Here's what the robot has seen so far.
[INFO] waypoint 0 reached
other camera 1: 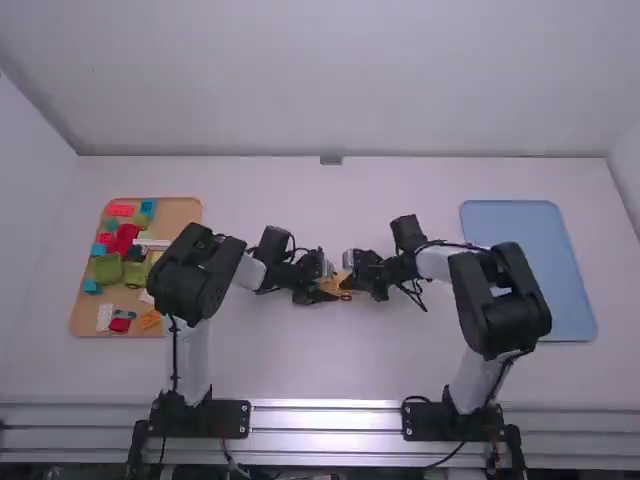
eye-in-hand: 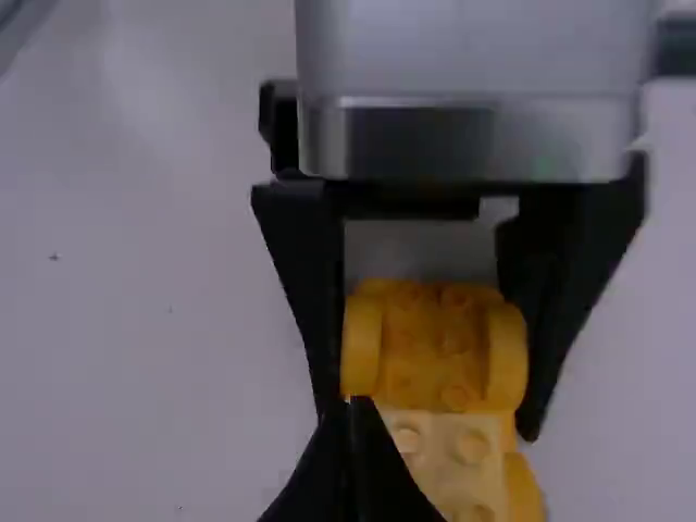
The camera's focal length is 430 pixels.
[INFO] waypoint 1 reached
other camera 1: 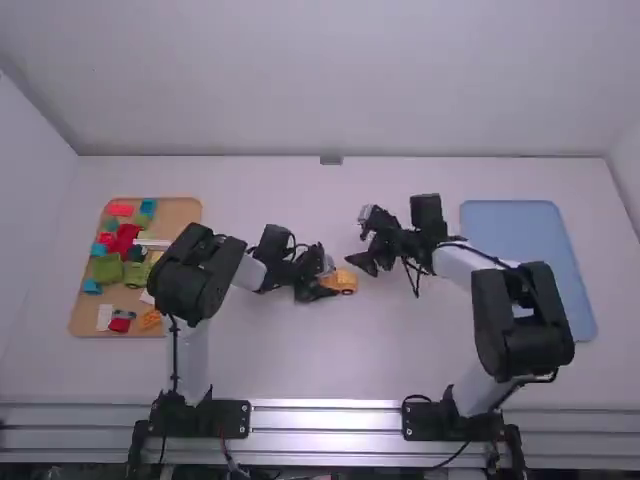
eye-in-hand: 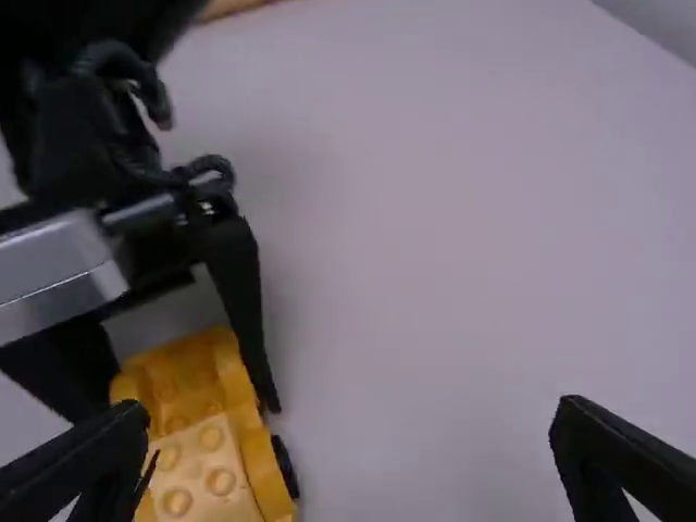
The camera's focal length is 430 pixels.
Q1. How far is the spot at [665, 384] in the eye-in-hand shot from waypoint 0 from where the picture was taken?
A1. 14.9 cm

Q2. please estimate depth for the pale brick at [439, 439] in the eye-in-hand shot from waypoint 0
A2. 11.1 cm

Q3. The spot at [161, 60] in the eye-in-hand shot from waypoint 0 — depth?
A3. 27.2 cm

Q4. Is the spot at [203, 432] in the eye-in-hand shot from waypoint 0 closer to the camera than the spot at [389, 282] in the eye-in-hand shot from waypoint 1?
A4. Yes

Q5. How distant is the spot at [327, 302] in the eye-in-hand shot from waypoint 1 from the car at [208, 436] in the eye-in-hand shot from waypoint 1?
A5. 9.2 cm

